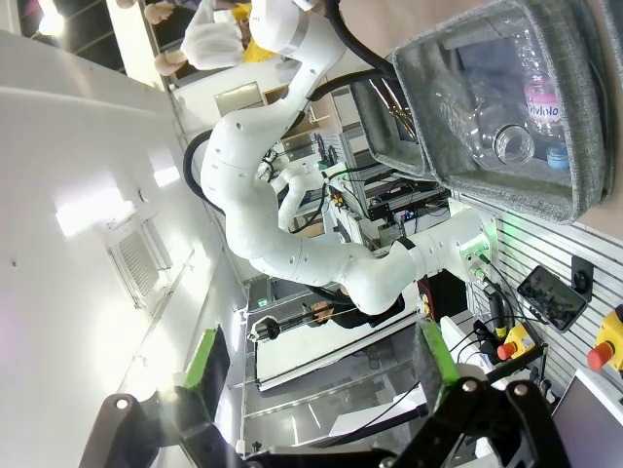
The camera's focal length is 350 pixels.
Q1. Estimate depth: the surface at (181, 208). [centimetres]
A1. Roughly 428.9 cm from the viewpoint.

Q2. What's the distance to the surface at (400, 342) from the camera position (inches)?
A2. It's about 145.6 in away.

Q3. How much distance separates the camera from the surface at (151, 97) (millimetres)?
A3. Maybe 4289 mm.

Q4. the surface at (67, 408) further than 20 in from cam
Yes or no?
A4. Yes

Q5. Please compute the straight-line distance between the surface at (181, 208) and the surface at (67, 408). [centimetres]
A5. Estimated: 320.9 cm.

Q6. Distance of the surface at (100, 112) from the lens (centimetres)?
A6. It's 274.2 cm away.

